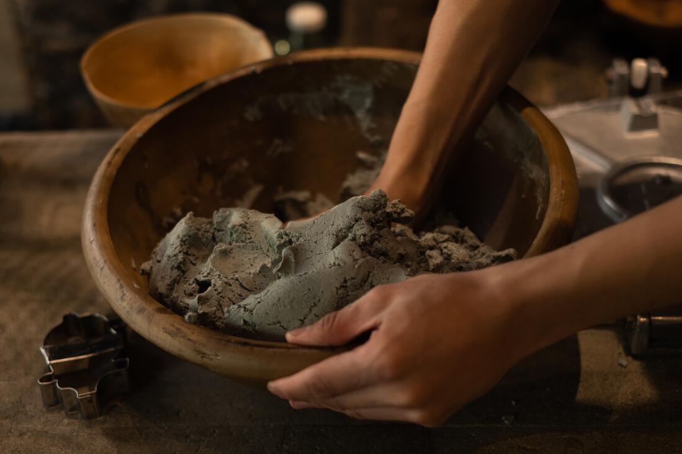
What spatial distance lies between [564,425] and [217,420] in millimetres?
433

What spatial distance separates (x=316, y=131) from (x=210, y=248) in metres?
0.35

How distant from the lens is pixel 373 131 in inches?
41.5

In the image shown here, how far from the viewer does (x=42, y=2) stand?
221cm

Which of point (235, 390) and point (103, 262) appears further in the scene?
point (235, 390)

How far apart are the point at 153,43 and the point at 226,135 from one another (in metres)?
0.47

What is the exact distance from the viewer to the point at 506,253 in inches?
28.7

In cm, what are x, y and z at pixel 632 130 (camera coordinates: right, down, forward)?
(58, -19, 128)

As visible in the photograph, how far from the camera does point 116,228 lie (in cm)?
78

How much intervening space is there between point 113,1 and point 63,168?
1283 millimetres

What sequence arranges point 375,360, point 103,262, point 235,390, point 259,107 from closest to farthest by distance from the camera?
point 375,360 < point 103,262 < point 235,390 < point 259,107

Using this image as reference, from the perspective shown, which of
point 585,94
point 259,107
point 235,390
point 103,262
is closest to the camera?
point 103,262

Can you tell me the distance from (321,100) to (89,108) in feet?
5.58

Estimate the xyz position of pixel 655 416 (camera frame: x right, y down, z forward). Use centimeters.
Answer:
(39, 24, 80)

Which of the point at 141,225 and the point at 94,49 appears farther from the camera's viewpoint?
the point at 94,49

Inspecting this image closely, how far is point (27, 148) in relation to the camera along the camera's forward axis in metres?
1.29

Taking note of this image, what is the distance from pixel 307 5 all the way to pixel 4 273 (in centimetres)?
166

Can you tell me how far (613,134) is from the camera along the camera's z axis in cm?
128

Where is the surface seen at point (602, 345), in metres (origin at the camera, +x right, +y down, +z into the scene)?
(0.36, 0.16, 0.90)

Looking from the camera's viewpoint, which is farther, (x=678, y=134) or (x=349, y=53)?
(x=678, y=134)

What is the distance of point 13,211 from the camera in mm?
1137

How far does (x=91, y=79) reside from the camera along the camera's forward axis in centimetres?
121

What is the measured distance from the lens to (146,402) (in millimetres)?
827
